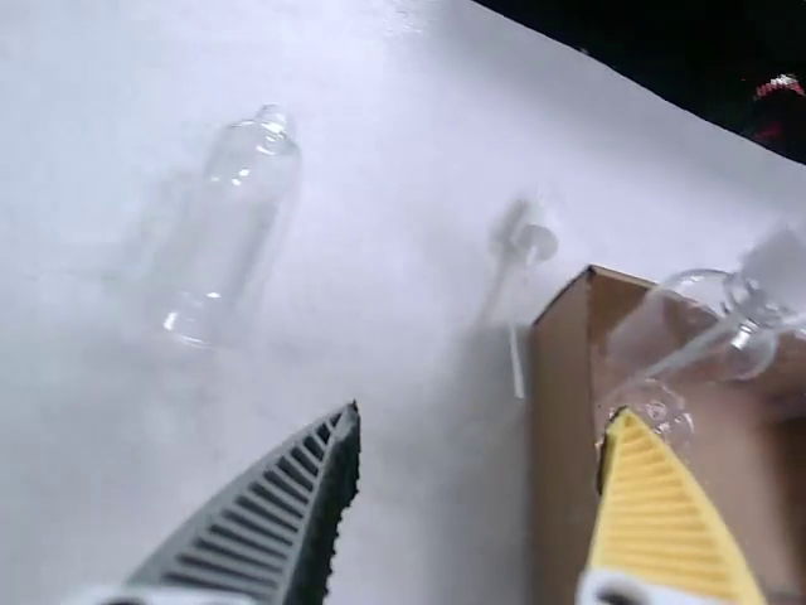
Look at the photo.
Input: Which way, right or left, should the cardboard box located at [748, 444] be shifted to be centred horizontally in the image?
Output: left
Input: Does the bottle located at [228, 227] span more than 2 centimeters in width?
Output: yep
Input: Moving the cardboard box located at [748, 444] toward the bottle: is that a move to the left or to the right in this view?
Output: left
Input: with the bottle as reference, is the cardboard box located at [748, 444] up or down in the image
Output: down
